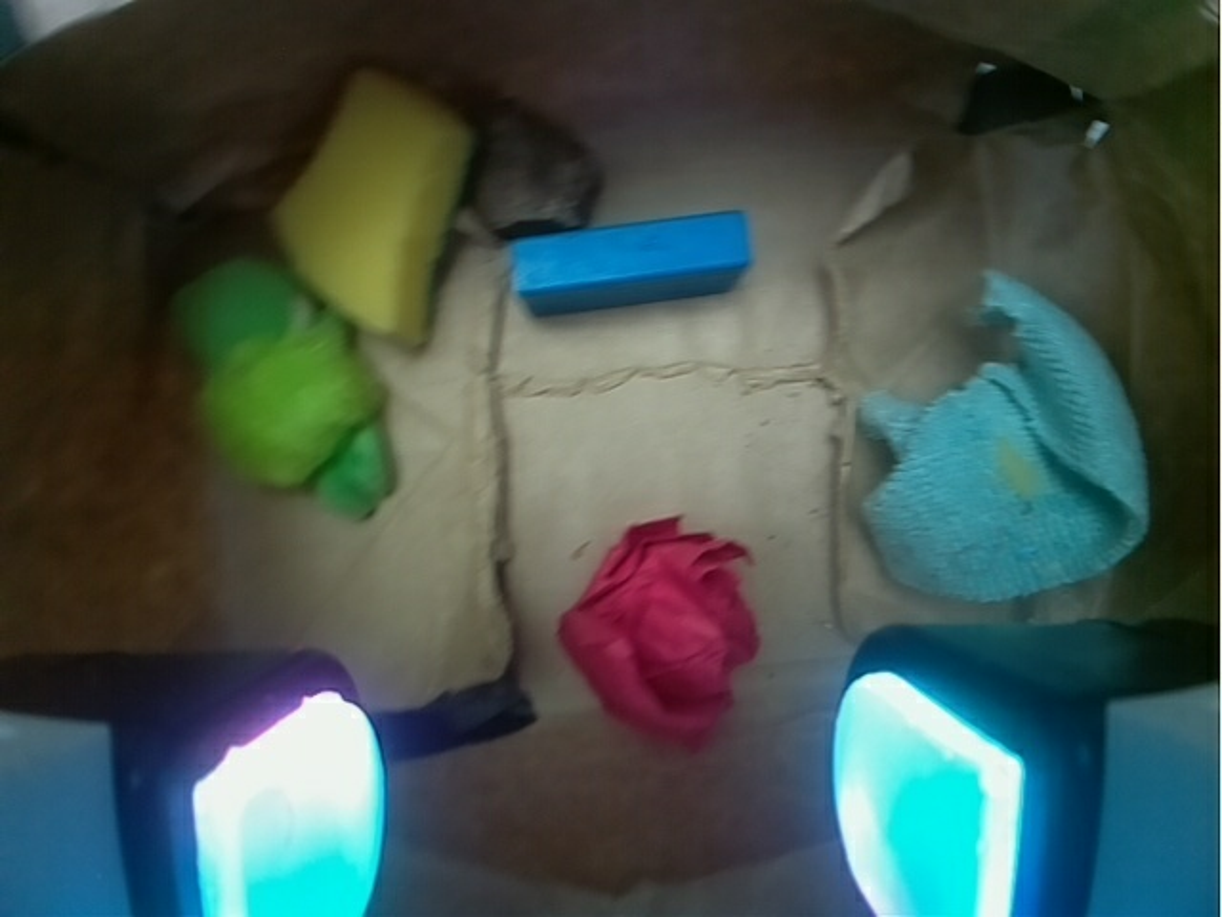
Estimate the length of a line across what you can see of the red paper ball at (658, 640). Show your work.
True span ≈ 5.0 cm
Edges: (612, 716), (722, 539)
Span in the image = sqrt((722 - 612)^2 + (716 - 539)^2) = 208 px
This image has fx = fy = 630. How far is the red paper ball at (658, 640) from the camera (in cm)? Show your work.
Depth = focal length * true span / span in the image = 630 * 5.0 / 208 = 15.1 cm
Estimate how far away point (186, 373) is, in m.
0.173
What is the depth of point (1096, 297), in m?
0.156
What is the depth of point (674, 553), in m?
0.157
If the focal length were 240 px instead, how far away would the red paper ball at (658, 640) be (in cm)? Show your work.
Depth = focal length * true span / span in the image = 240 * 5.0 / 208 = 5.8 cm
